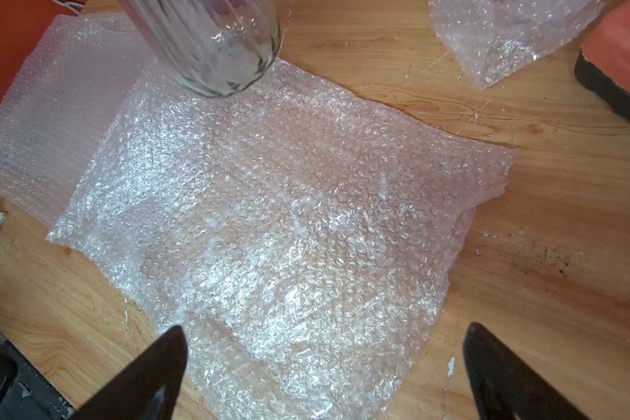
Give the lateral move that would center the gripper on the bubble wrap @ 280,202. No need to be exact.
left 2 inches
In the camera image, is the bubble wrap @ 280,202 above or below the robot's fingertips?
above
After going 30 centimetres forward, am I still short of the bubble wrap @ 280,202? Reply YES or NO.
NO
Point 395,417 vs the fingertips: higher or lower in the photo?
lower
